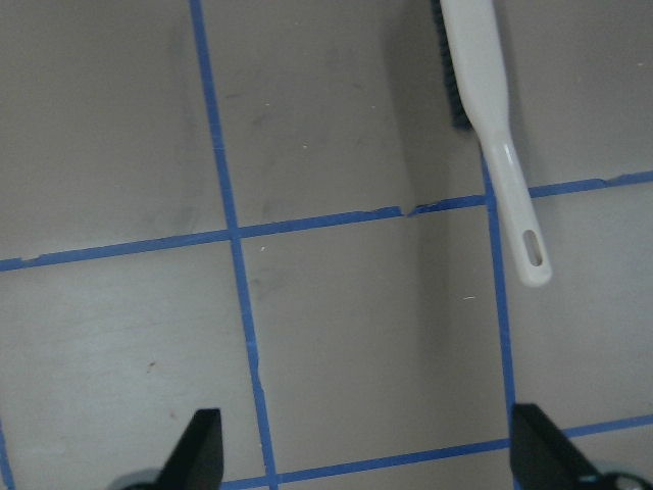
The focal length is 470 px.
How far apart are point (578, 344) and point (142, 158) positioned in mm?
442

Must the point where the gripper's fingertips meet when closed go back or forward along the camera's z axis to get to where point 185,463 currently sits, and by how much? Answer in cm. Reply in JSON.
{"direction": "back", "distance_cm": 4.7}

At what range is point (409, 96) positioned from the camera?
0.42 metres

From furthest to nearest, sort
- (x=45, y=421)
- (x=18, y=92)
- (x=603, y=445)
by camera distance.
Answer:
1. (x=603, y=445)
2. (x=45, y=421)
3. (x=18, y=92)

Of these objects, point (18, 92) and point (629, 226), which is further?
point (629, 226)

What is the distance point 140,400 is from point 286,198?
23.3cm

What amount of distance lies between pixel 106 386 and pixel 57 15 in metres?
0.33

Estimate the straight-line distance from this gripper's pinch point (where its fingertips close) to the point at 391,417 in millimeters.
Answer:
317

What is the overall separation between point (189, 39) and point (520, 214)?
1.024 feet

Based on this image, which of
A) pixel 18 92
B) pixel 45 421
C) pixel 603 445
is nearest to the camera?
pixel 18 92

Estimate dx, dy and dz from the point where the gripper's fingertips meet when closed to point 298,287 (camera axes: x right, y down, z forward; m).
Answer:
(-0.042, -0.018, 0.276)

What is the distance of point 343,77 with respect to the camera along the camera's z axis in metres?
0.42

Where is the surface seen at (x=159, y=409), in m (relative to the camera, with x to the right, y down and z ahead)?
(-0.162, 0.157, 0.441)

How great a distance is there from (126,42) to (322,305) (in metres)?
0.29

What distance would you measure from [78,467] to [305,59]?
1.419 feet

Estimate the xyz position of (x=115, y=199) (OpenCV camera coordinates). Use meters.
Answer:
(-0.193, -0.037, 0.418)

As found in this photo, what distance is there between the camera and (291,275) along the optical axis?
43.4cm

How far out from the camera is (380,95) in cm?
42.0

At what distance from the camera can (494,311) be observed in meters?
0.45

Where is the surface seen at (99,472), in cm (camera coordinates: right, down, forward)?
(-22.1, 21.9, 44.5)

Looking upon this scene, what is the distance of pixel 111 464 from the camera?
44.5 centimetres

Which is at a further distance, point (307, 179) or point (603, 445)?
point (603, 445)

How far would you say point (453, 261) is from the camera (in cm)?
44.0

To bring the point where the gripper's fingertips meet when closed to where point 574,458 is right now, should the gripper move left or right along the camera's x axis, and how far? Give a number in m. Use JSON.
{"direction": "right", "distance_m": 0.047}

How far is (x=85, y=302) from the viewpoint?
0.43 metres

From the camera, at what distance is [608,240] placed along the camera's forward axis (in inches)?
17.55
